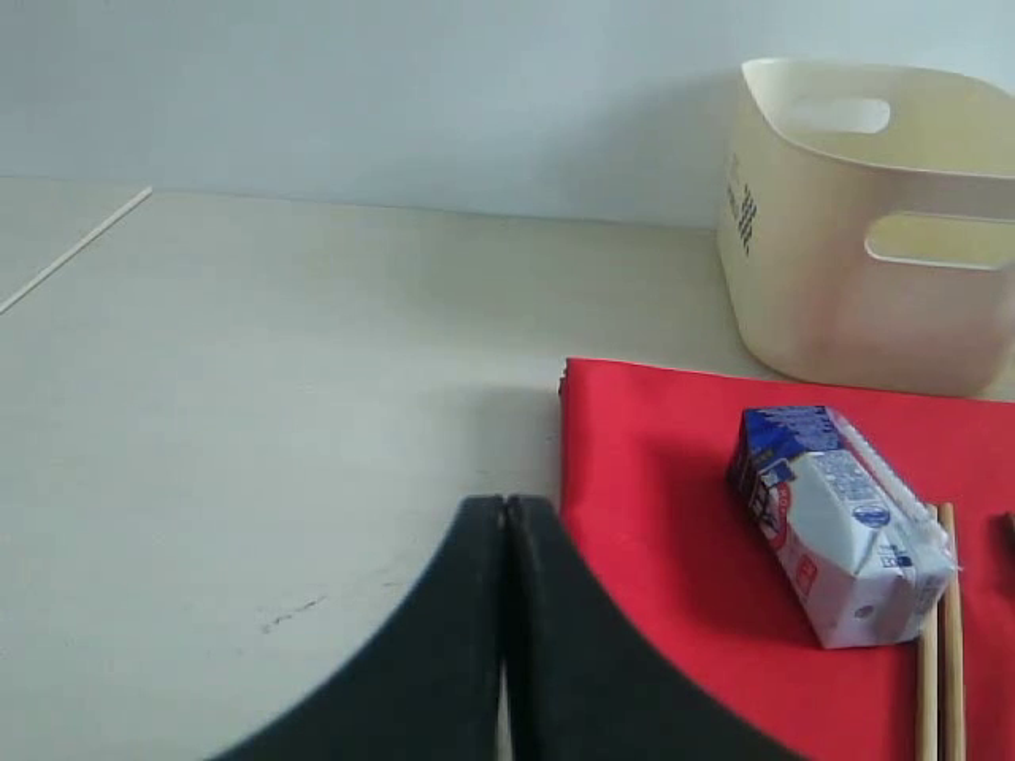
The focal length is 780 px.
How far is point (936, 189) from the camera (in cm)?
38.8
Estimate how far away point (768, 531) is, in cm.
35.3
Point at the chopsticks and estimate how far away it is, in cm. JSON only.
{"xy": [953, 666], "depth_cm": 30.7}
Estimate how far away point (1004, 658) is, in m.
0.316
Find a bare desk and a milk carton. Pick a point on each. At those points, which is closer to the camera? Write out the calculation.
Bare desk: pixel (286, 365), depth ≈ 48.2 cm
Milk carton: pixel (836, 522), depth ≈ 31.4 cm
Comparison: 31.4 < 48.2
Closer to the camera: milk carton
